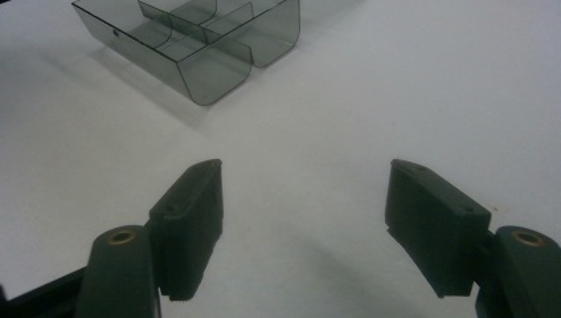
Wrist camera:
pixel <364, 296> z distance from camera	5 in.
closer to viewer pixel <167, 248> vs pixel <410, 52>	Pixel <167, 248>.
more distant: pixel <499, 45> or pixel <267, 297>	Pixel <499, 45>.
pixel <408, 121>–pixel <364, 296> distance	5 in.
